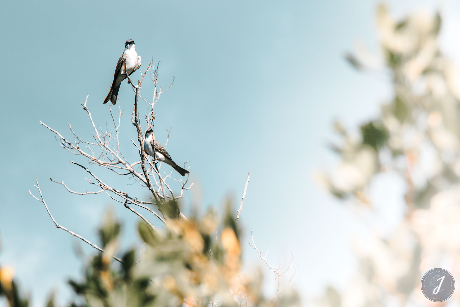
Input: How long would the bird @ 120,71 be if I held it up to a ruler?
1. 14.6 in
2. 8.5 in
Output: 2
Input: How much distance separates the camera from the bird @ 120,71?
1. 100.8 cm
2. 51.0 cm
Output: 1
